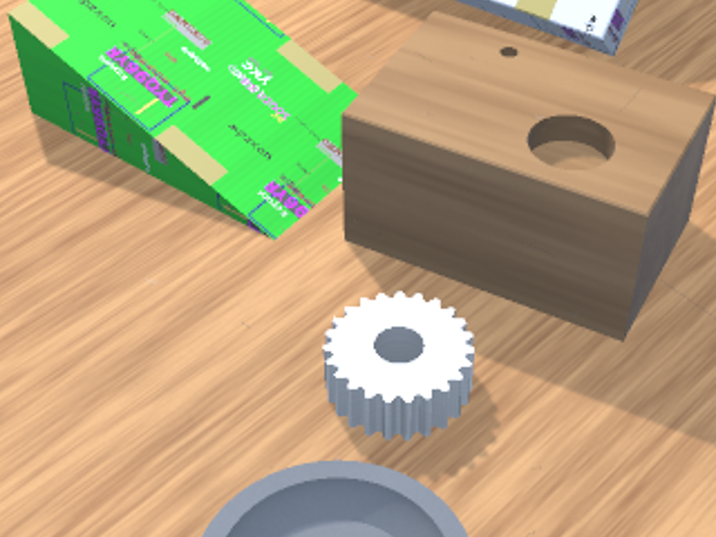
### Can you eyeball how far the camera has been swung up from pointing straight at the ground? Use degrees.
46

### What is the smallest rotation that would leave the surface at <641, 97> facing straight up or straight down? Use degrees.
0

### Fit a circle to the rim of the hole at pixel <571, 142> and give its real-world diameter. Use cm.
2.0

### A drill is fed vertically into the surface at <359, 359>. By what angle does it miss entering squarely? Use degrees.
0

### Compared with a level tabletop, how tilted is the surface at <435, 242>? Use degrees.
90

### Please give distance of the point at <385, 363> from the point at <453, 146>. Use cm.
5.0

